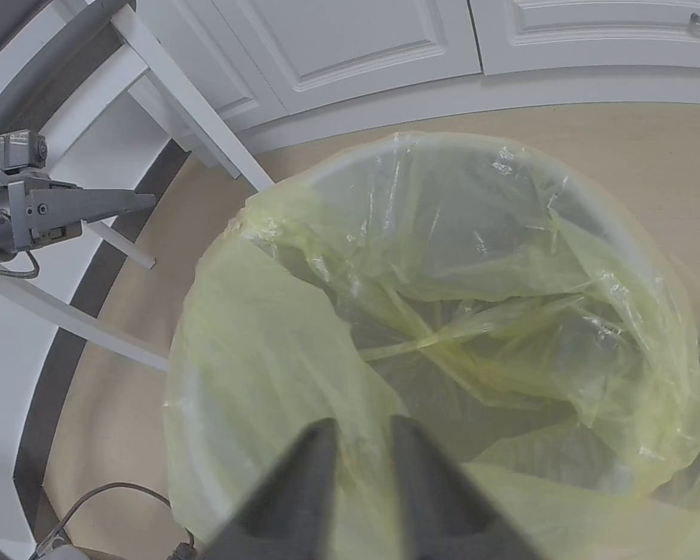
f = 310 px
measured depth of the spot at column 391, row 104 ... 54.4 cm.
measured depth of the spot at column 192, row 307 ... 16.0 cm.
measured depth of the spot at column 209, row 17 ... 42.3 cm.
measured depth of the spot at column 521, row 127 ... 44.9 cm.
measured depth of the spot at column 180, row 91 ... 29.3 cm.
